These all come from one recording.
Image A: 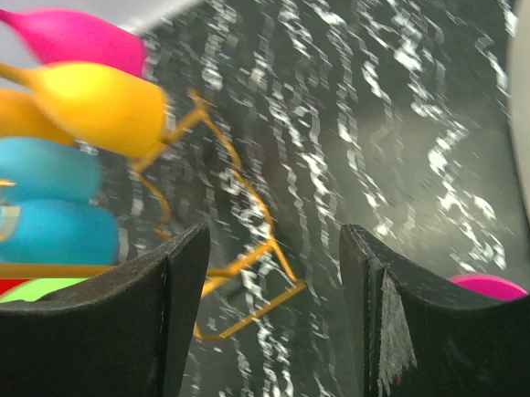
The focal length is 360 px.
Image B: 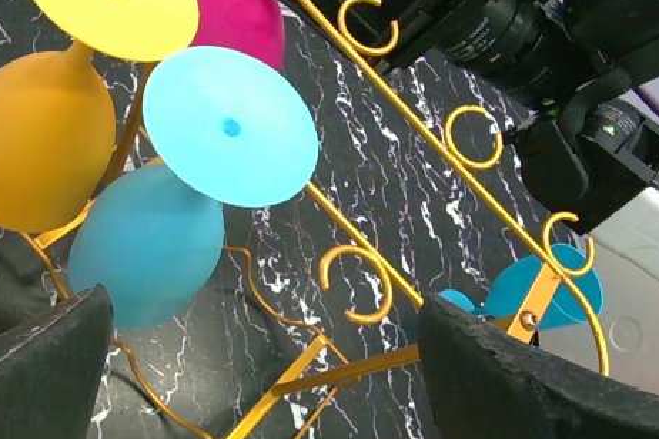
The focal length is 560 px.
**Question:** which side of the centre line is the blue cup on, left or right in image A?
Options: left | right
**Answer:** left

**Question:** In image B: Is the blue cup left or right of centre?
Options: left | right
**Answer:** left

